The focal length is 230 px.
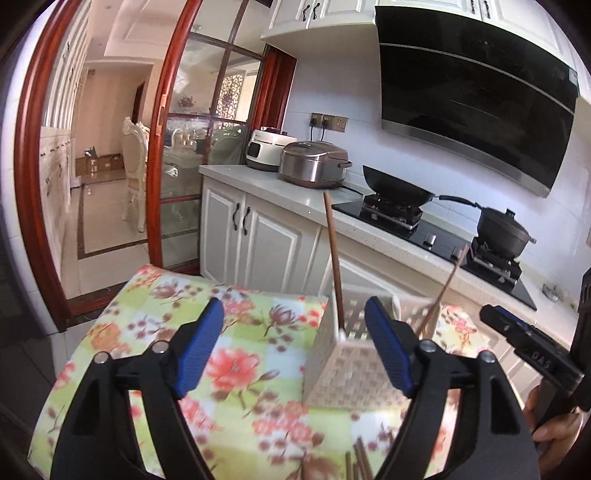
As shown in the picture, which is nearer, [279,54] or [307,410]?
[307,410]

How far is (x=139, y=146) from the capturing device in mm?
1553

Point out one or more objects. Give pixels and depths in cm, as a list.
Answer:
- white holder (348,364): 18.5 cm
- flowered table (148,318): 30.0 cm

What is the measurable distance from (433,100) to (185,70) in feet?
4.078

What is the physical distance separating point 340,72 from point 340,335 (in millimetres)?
1454

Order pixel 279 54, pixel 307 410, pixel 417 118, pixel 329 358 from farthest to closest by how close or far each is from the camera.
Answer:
pixel 279 54 > pixel 417 118 > pixel 307 410 > pixel 329 358

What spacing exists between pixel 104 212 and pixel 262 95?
2.363 m

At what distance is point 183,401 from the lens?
201mm

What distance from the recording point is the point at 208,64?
0.954 metres

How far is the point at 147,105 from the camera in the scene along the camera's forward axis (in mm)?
3191

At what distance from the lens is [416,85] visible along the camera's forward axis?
687 mm

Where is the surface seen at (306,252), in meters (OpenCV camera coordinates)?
(0.041, 0.035, 0.799)

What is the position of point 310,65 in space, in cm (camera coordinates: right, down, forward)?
(10.5, -118.6, 118.5)

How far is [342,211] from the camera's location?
0.731 m

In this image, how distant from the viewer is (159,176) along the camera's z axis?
103.5 cm

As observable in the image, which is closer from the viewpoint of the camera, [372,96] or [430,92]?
[430,92]

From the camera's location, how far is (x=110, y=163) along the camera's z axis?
3.647 meters

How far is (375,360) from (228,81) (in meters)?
1.535
